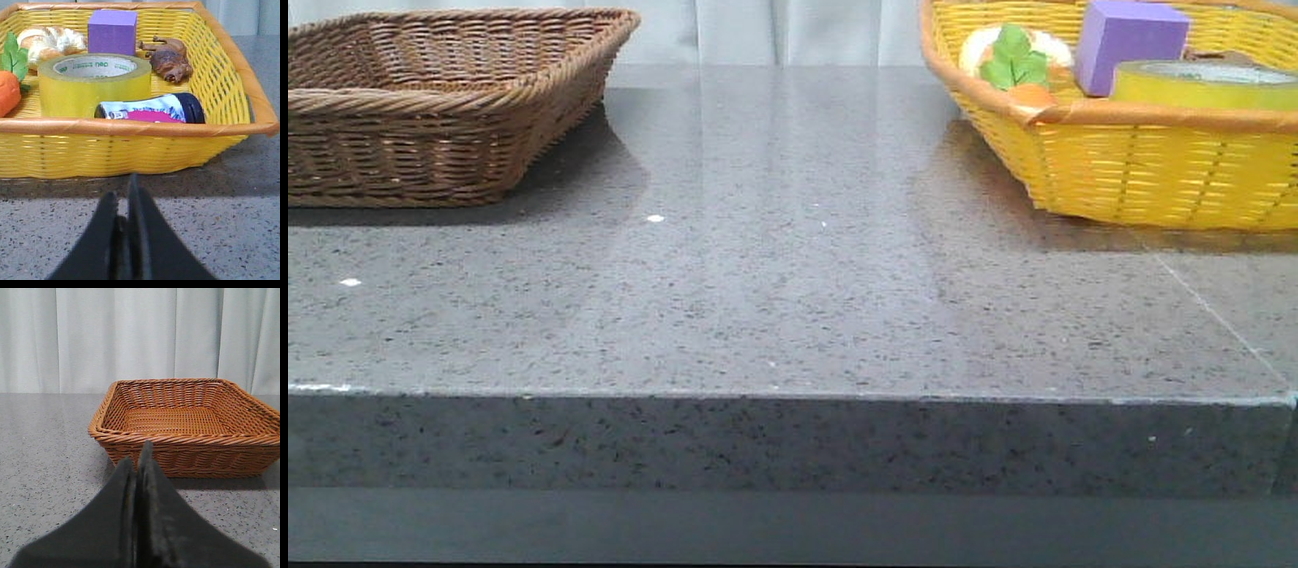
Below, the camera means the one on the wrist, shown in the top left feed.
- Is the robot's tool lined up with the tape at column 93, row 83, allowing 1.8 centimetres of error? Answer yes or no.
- no
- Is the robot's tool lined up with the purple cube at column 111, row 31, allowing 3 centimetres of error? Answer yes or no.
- yes
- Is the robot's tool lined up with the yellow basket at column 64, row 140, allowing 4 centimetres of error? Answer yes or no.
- no
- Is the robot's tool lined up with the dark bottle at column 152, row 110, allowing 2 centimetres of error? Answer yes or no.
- no
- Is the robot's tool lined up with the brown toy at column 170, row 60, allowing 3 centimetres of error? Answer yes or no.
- no
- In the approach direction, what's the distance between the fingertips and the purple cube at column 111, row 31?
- 407 millimetres
